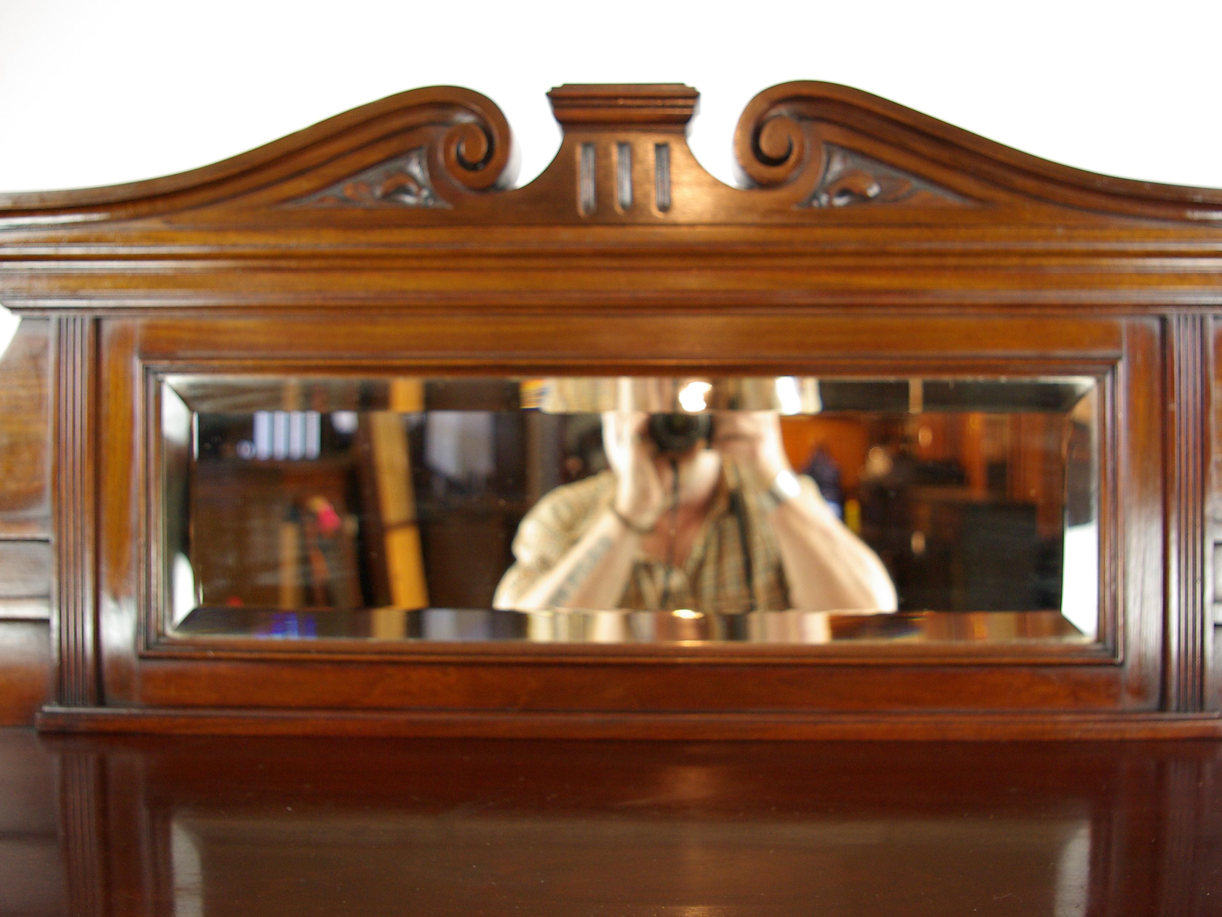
Question: What is the longest measurement of the wooden molding strip located at column 649, row 723 (centimetres)?
Answer: I'd put the wooden molding strip located at column 649, row 723 at 76.1 centimeters.

Question: What is the longest measurement of the rectangular mirror glass (centimetres)?
Answer: I'd put the rectangular mirror glass at 61.7 centimeters.

Question: How far do you reckon the wooden molding strip located at column 649, row 723 is from the rectangular mirror glass located at column 628, row 508 (centimetres)?
Answer: Straight line: 14.0 centimeters.

